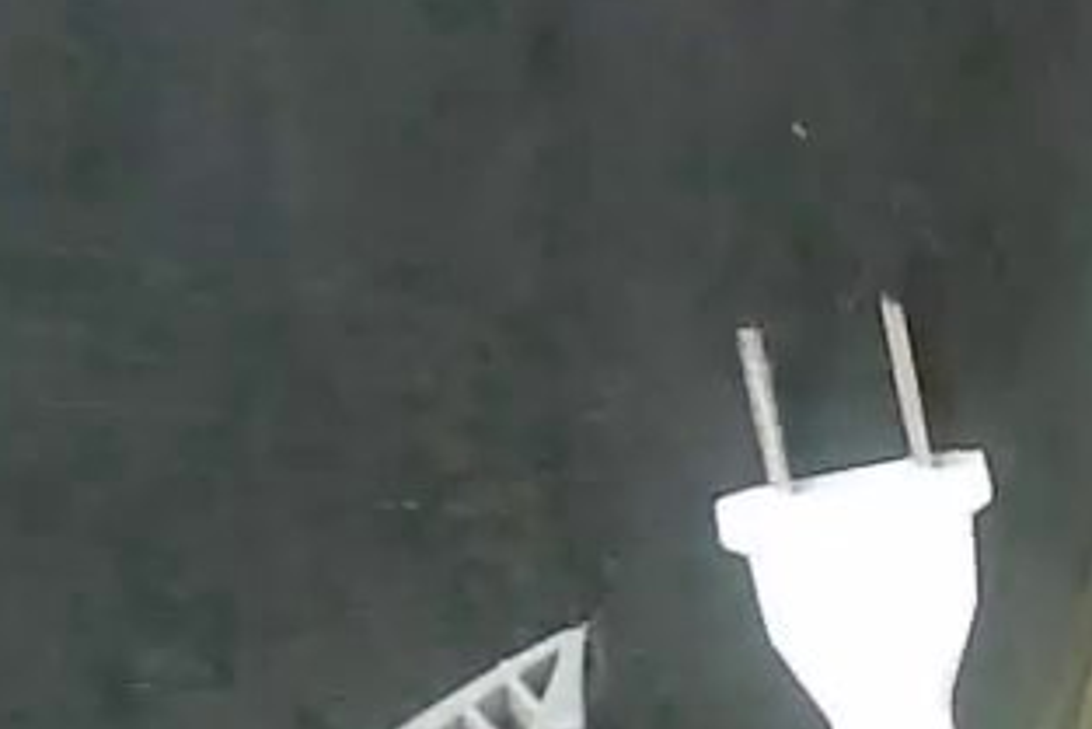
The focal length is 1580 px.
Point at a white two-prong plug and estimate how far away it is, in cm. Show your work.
Pixel: (866, 552)
Edges: (758, 591), (974, 602)
Apparent size = √((974 − 758)² + (602 − 591)²) = 216 px
True size ≈ 1.8 cm
Distance from the camera = focal length × true size / apparent size = 1580 × 1.8 / 216 = 13.2 cm
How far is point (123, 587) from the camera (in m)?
0.141
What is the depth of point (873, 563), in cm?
12.7
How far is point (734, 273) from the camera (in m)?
0.134
